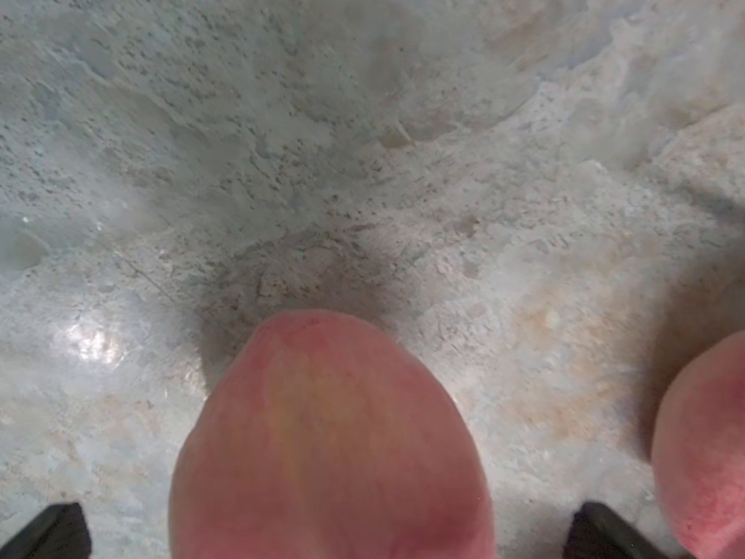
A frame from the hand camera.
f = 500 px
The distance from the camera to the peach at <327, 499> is 3.6 inches.
